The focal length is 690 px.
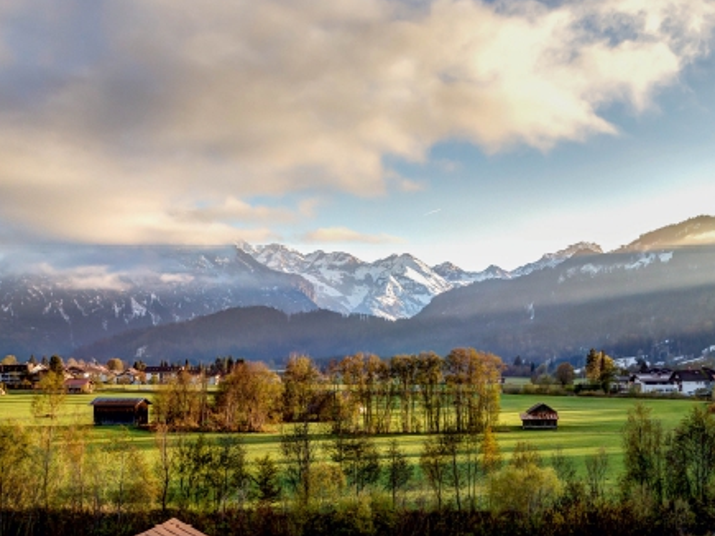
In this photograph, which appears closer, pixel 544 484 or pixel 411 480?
pixel 544 484

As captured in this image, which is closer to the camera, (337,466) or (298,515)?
(298,515)

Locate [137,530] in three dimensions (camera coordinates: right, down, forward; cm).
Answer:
(-1989, 2437, 6373)

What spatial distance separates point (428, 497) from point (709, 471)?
31.1m

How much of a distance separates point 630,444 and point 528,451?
11502mm

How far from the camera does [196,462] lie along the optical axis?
6911cm

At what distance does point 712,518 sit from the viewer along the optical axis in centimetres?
6433

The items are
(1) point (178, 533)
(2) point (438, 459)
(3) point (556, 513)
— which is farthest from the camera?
(2) point (438, 459)

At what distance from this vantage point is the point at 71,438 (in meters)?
78.5

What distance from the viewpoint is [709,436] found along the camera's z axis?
6993 centimetres

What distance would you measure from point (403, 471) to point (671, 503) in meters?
28.0

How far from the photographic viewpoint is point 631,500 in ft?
204

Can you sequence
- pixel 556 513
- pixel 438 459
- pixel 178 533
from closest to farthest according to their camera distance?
pixel 178 533, pixel 556 513, pixel 438 459

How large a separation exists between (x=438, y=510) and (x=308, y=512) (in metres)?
12.3

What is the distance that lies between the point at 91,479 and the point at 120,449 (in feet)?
32.3

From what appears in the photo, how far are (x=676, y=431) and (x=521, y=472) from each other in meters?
22.6

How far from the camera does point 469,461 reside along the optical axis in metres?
76.2

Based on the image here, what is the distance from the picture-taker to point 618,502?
63716 mm

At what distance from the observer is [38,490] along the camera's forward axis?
68.8 m

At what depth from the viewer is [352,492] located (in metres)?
71.6

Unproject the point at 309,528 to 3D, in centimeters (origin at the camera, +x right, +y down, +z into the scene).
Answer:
(-414, 2390, 6141)

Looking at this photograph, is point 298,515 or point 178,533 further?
point 298,515

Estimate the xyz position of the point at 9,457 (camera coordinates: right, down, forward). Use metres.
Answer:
(-33.07, 18.70, 68.73)
